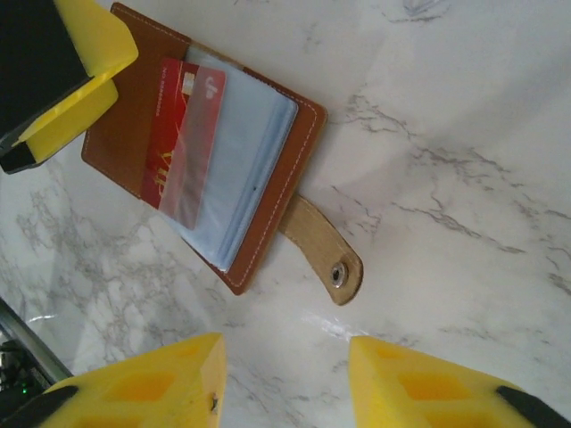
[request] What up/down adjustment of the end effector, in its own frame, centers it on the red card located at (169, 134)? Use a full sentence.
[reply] The up/down offset of the red card located at (169, 134) from the tool axis, in the gripper's own frame, is 3 centimeters up.
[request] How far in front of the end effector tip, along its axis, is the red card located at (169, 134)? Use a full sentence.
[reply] The red card located at (169, 134) lies ahead of the gripper tips, along the gripper axis, by 13 centimeters.
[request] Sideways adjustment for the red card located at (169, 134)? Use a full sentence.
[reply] The off-center distance of the red card located at (169, 134) from the gripper centerline is 7 centimeters to the left.
